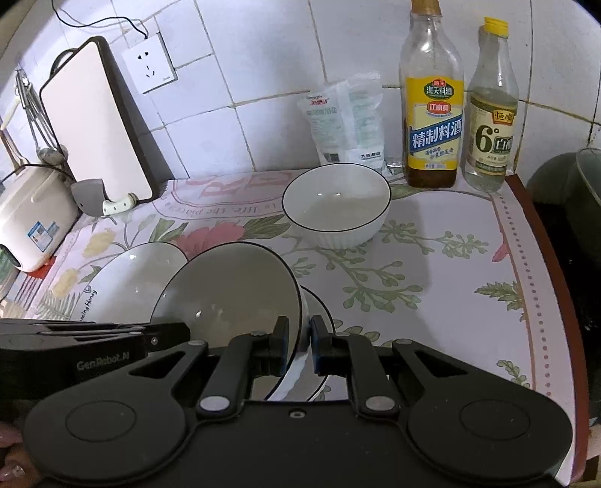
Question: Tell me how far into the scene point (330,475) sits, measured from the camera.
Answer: Roughly 38 millimeters

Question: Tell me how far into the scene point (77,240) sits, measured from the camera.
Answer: Roughly 504 millimeters

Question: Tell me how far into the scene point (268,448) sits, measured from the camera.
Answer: Roughly 45 millimeters

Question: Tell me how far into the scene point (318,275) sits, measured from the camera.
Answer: Roughly 306 millimeters

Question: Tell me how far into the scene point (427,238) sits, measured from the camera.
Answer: Roughly 307 millimeters

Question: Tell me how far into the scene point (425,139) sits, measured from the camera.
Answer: Roughly 305 millimeters

